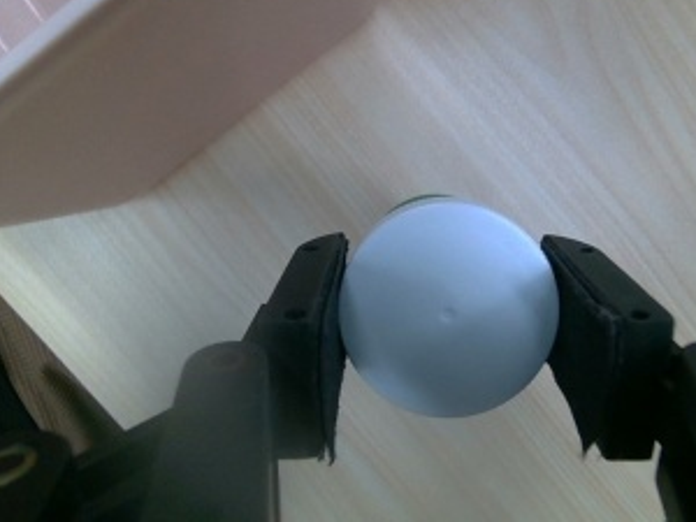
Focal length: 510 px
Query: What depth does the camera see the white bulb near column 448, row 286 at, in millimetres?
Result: About 87 mm
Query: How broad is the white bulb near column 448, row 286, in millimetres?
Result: About 37 mm
